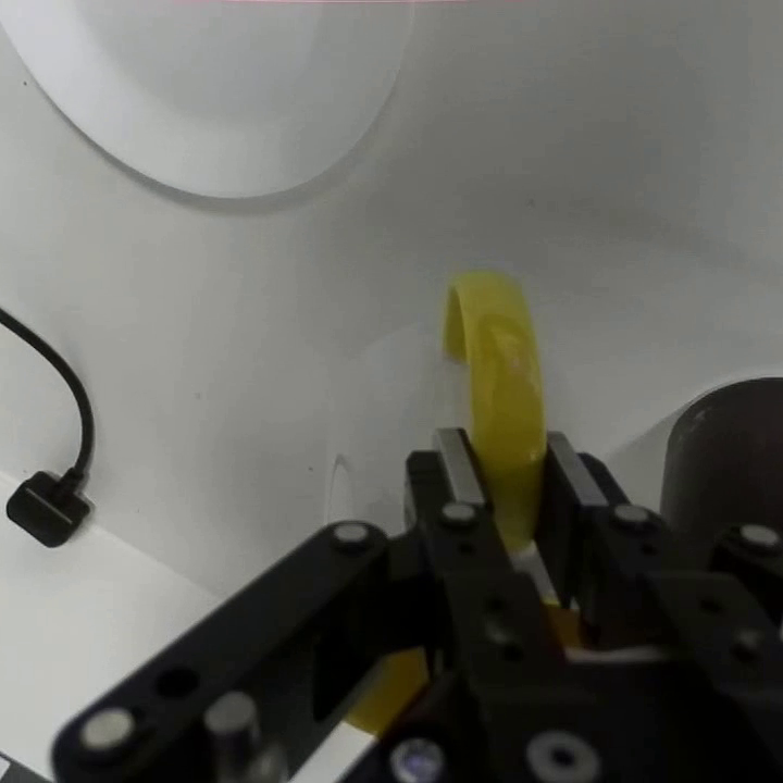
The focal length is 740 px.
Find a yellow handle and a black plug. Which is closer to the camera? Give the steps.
Yellow handle: pixel (488, 330), depth ≈ 16.5 cm
Black plug: pixel (48, 509), depth ≈ 52.5 cm
Comparison: 16.5 < 52.5
Closer to the camera: yellow handle
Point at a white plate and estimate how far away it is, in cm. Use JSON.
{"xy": [227, 94], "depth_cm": 32.0}
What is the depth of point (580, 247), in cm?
30.8
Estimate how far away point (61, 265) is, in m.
0.425
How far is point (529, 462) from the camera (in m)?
0.155
